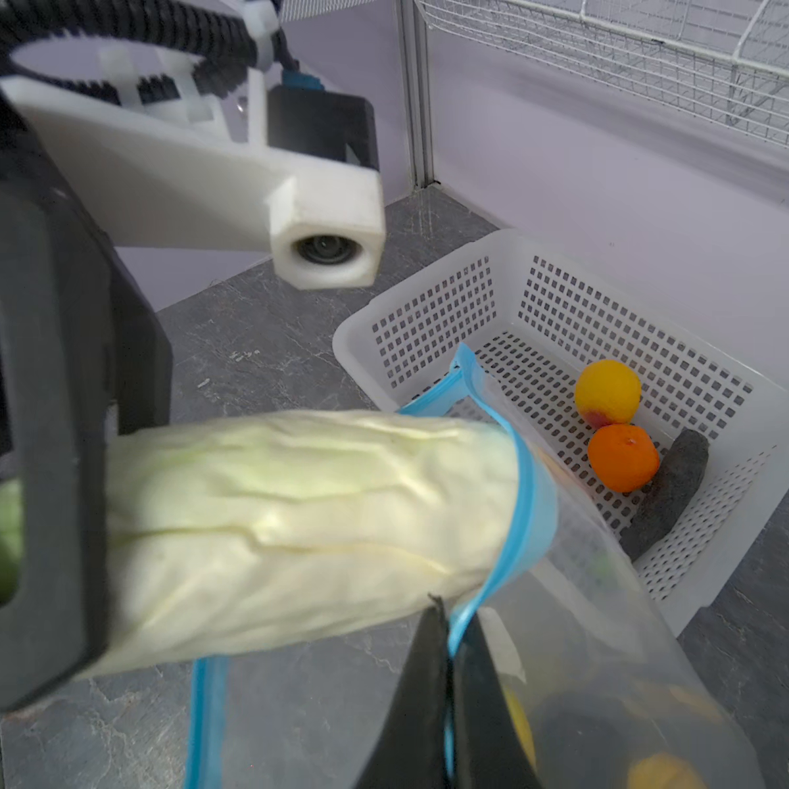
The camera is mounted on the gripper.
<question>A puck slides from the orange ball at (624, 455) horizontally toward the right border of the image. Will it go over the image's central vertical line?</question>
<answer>no</answer>
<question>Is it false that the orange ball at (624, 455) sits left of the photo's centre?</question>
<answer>yes</answer>
